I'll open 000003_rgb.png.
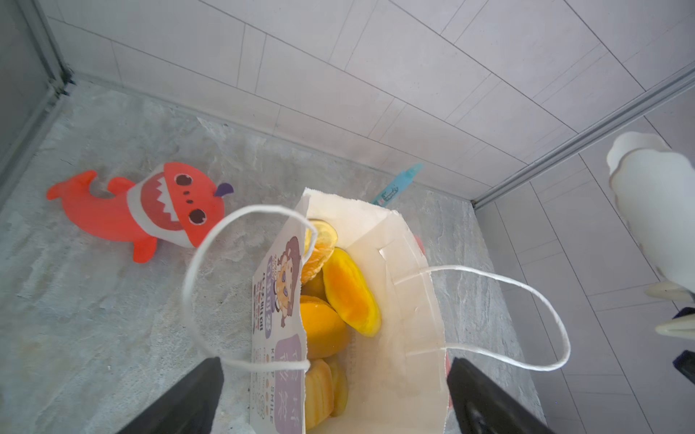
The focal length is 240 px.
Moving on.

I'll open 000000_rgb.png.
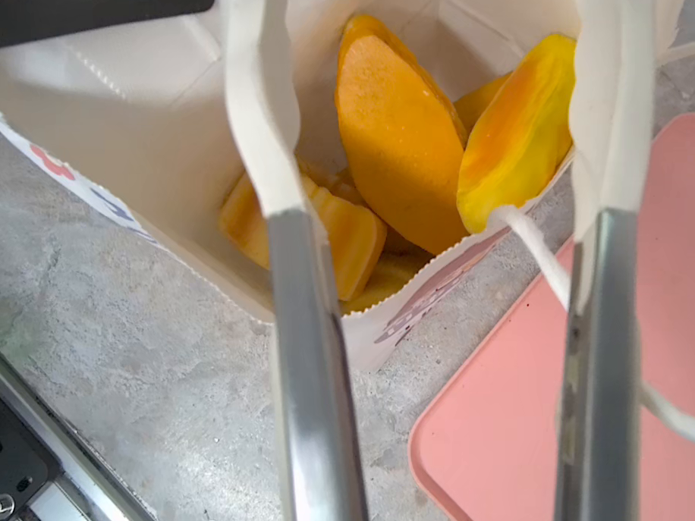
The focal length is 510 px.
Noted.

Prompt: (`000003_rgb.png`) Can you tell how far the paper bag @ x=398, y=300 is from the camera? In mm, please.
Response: The camera's distance to the paper bag @ x=398, y=300 comes out to 288 mm.

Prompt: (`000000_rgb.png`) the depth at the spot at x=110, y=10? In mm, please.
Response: The spot at x=110, y=10 appears at a camera distance of 183 mm.

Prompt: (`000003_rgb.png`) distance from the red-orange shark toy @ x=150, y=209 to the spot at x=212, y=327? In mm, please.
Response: As the crow flies, the red-orange shark toy @ x=150, y=209 to the spot at x=212, y=327 is 187 mm.

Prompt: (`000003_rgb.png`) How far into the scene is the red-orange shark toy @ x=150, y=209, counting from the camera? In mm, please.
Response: In camera coordinates, the red-orange shark toy @ x=150, y=209 has a depth of 337 mm.

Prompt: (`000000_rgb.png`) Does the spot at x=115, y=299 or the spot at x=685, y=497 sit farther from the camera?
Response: When the spot at x=115, y=299 and the spot at x=685, y=497 are compared by camera distance, the farther is the spot at x=115, y=299.

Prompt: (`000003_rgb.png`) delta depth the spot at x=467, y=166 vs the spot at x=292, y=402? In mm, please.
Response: Depth-wise, the spot at x=467, y=166 exceeds the spot at x=292, y=402 by 598 mm.

